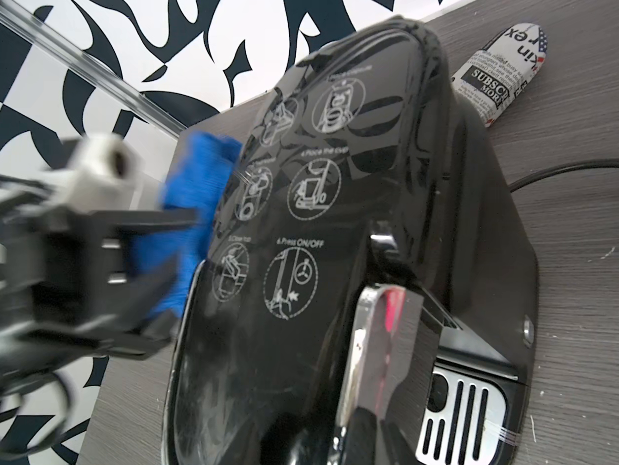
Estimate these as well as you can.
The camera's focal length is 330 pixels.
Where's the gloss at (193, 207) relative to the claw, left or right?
left
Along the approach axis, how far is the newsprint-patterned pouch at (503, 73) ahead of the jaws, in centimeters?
roughly 27.1 cm
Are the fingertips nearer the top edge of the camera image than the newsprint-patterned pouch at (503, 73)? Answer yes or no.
no
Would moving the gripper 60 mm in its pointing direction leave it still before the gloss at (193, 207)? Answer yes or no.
yes
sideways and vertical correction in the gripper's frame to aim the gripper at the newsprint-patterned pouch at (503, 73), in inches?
right 6.1 in, up 3.4 in
